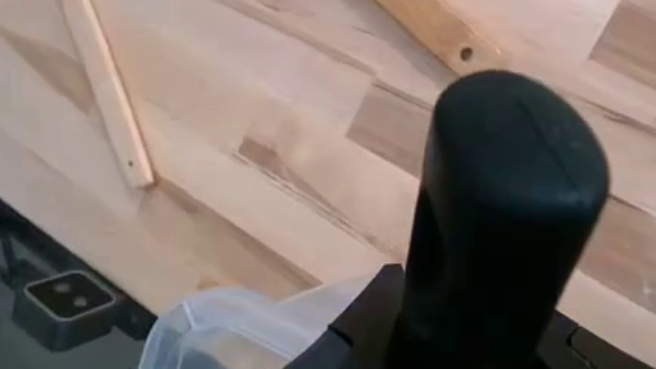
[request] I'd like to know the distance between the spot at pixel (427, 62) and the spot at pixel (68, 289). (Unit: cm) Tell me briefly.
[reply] Around 29.1 centimetres, point to point.
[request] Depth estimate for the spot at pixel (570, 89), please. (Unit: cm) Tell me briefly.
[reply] Estimated at 24.4 centimetres.
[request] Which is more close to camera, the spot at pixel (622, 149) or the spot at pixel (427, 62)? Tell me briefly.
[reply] The spot at pixel (622, 149), by the look of it.
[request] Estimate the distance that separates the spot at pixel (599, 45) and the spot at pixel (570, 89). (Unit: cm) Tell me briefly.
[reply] Roughly 2.6 centimetres.
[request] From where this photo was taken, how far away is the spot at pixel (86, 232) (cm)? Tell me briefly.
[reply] Approximately 39.7 centimetres.
